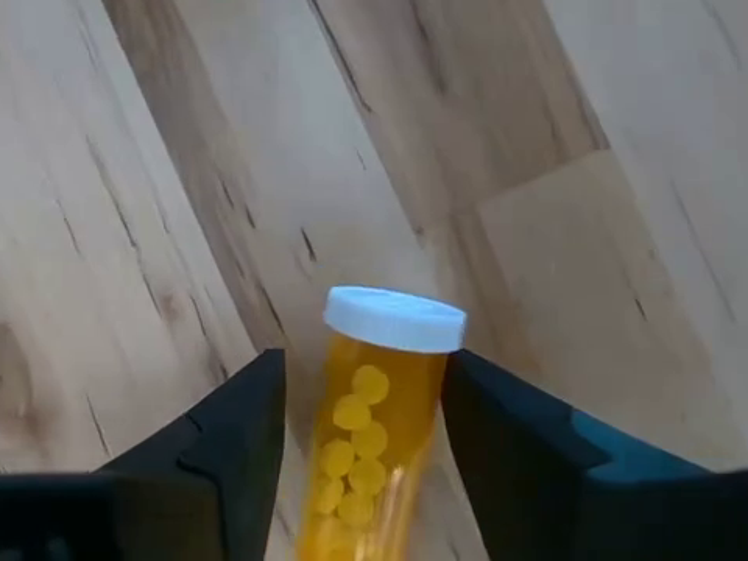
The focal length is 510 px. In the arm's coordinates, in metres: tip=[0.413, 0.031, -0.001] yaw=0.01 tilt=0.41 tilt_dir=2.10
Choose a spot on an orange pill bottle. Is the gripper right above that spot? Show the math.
Orange pill bottle: at (363, 419)
Spot straight below the gripper: (372, 367)
Offset right in the image ≈ 0.000 m
Offset up in the image ≈ -0.007 m
Image right, in the arm's axes = (cos(yaw), sin(yaw)) = (cos(0.01), sin(0.01)) = (1.000, 0.010)
Image up, in the arm's axes = (-sin(yaw), cos(yaw)) = (-0.010, 1.000)
Move = offset right × image right + offset up × image up = 0.000 × (1.000, 0.010) + (-0.007) × (-0.010, 1.000) = (0.000, -0.007) m
New position = tip + move = (0.413, 0.031) + (0.000, -0.007) = (0.413, 0.024) m
Length of the move = √(0.000² + (-0.007)²) = 0.007 m
Lined up (within 0.02 m)? 0.007 < 0.02, so yes
